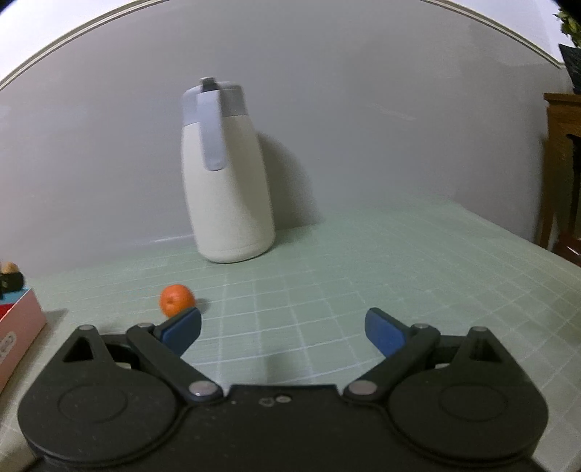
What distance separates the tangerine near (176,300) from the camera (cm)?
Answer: 25.2cm
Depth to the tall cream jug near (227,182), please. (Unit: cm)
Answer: 33.7cm
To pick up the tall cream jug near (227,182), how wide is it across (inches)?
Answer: 4.6in
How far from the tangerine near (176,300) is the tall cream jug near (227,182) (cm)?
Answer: 16.5cm
